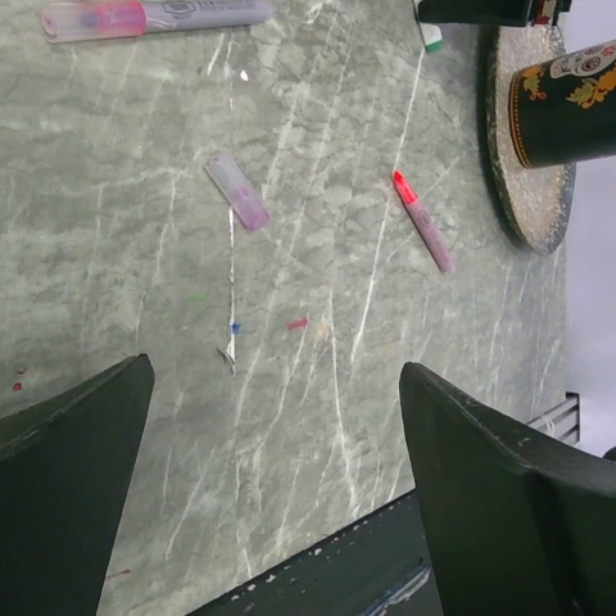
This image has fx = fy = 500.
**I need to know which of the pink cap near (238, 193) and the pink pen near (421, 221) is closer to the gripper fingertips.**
the pink cap

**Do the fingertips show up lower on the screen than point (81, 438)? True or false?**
false

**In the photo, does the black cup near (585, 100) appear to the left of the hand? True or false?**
false

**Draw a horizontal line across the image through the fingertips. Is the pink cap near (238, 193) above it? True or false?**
true

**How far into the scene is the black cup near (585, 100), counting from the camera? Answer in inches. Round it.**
17 inches

